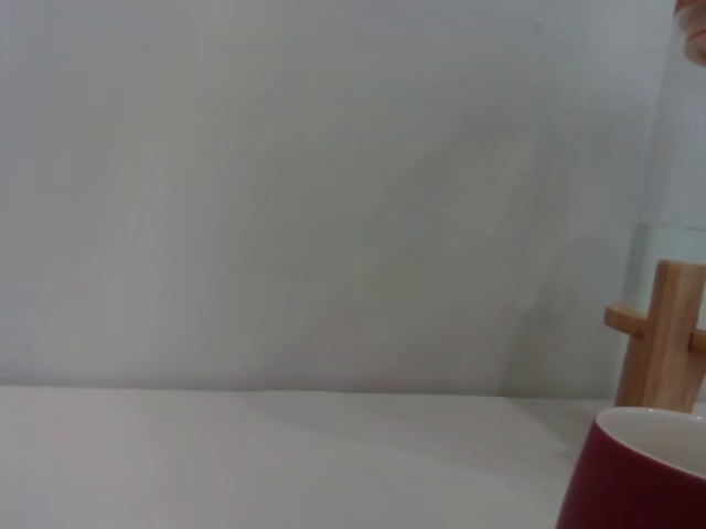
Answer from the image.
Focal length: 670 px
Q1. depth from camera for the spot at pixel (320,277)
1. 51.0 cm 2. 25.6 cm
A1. 1

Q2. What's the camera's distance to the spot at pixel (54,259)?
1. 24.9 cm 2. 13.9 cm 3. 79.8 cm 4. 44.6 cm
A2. 4

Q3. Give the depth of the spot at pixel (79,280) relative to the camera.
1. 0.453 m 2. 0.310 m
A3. 1

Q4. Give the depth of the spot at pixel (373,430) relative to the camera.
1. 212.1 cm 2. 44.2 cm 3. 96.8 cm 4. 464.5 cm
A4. 2

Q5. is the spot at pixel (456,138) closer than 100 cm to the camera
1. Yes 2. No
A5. 1

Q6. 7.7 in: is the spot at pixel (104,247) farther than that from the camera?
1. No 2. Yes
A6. 2

